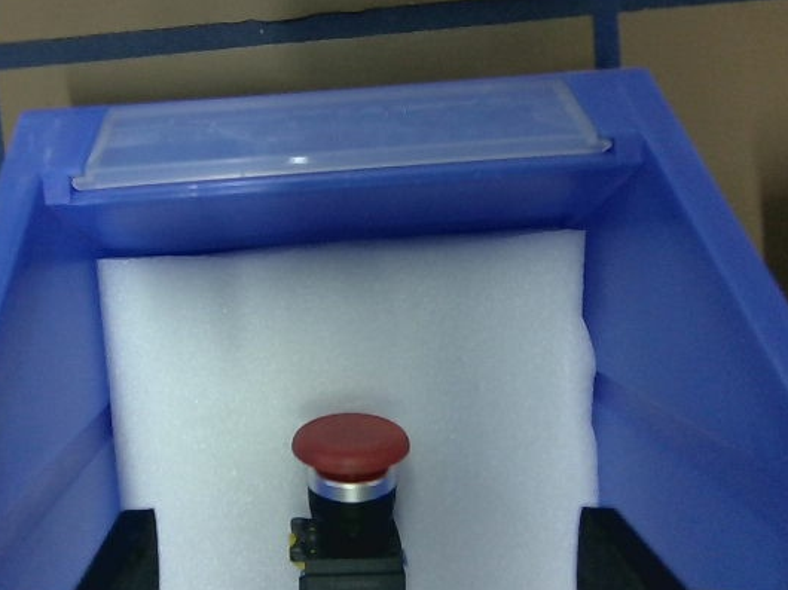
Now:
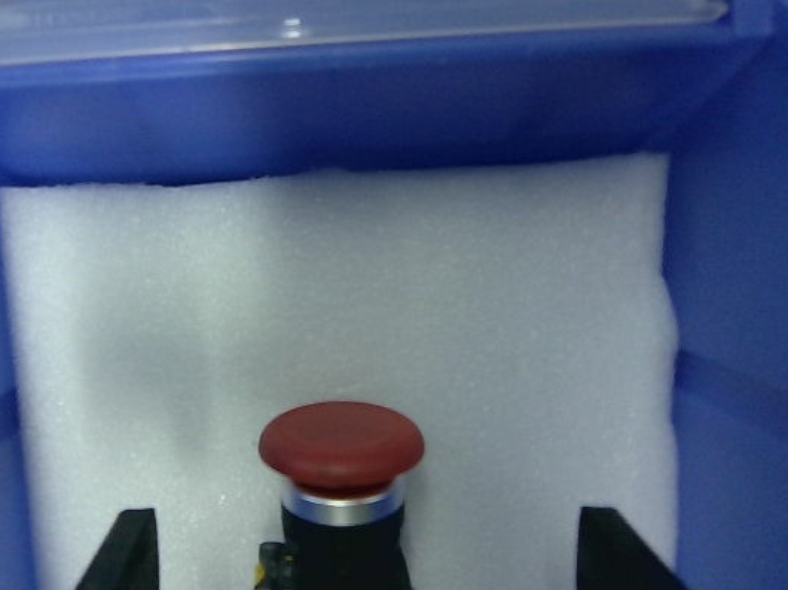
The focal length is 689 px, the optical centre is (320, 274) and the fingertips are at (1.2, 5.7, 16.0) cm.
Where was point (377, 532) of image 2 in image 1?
[377, 507]
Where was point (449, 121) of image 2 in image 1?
[427, 209]
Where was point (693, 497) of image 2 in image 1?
[610, 484]
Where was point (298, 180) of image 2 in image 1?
[317, 251]
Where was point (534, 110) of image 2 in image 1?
[485, 205]
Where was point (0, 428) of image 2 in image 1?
[102, 437]
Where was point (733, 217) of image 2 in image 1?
[631, 280]
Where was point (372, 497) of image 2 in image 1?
[373, 481]
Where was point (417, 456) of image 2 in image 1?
[404, 453]
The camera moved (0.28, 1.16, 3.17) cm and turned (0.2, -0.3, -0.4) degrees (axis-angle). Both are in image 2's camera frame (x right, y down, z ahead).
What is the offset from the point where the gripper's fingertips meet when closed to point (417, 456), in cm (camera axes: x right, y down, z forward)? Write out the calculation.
In image 1: (404, 453)
Lens distortion: small, but the parallax is too slight for a reliable depth
Depth by eye ≈ 15.4 cm
Right of the camera = (x − centre x) × depth ÷ focal length = (417 − 320) × 15.4 ÷ 689 = 2.2 cm
Down from the camera = (y − centre y) × depth ÷ focal length = (456 − 274) × 15.4 ÷ 689 = 4.1 cm
Offset = (right, down, depth) − fingertips = (2.2, 4.1, 15.4) − (1.2, 5.7, 16.0) = (1.0, -1.6, -0.6) cm
If I closed now, would that point be between the fingertips? maybe
